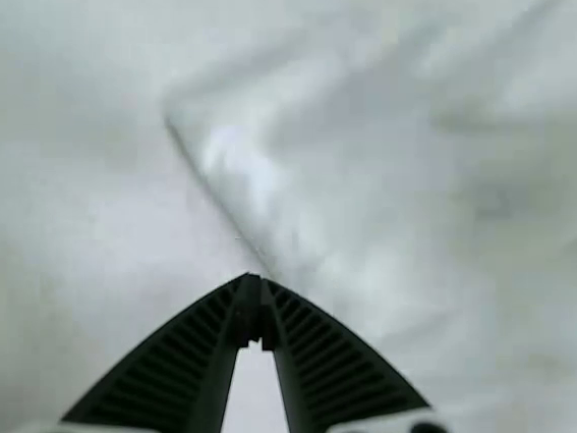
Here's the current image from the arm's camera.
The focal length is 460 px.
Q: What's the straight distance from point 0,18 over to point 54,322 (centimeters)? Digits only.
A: 11.8
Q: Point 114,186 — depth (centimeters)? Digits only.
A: 16.4
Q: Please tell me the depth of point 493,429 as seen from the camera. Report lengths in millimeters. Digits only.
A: 219
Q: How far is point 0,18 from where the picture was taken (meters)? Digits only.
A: 0.140
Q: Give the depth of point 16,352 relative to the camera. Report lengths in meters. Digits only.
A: 0.200
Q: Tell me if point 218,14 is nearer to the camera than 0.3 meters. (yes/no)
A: Yes
